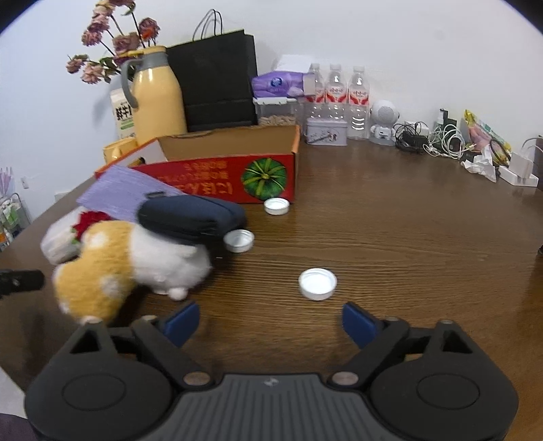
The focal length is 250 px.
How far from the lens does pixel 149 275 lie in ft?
0.602

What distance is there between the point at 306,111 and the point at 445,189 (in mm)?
430

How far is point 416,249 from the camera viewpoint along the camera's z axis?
0.806 feet

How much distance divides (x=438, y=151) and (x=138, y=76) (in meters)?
0.816

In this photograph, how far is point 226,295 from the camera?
0.210m

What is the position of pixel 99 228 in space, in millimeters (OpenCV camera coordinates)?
(-149, -14, 181)

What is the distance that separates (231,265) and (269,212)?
102mm

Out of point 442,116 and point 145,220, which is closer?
point 145,220

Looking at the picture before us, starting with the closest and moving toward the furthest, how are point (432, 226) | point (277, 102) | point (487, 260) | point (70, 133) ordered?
point (487, 260) < point (432, 226) < point (277, 102) < point (70, 133)

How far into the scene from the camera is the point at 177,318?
105 millimetres

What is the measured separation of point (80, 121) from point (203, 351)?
1165 mm

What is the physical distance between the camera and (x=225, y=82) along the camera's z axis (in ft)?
1.828

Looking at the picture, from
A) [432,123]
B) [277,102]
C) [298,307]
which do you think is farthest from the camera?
[432,123]

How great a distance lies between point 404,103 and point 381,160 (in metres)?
0.296

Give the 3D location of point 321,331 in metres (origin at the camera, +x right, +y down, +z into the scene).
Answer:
(0.036, 0.064, 0.176)

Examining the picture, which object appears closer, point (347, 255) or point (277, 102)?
point (347, 255)

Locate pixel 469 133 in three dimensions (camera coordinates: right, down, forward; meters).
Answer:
(0.592, -0.335, 0.530)

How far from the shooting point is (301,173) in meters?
0.433

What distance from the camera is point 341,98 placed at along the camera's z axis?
58.9 cm

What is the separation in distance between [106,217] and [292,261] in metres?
0.211

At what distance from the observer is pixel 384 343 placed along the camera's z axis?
0.072 m

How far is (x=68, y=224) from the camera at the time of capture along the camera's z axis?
0.245 metres

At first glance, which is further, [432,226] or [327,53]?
[327,53]
